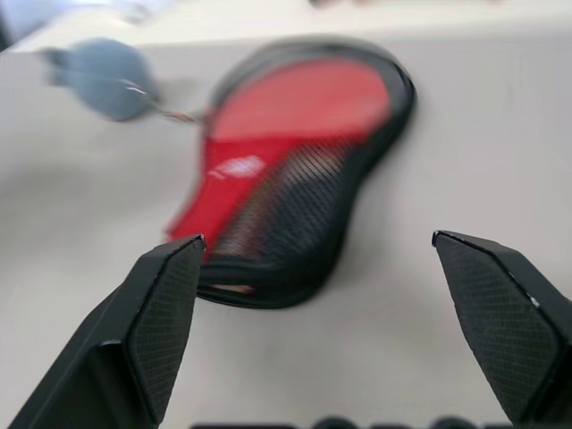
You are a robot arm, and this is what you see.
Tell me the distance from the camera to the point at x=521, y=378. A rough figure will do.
Approximately 0.07 m.
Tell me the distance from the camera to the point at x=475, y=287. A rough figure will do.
Approximately 0.08 m.
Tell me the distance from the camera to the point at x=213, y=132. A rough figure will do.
Approximately 0.28 m.
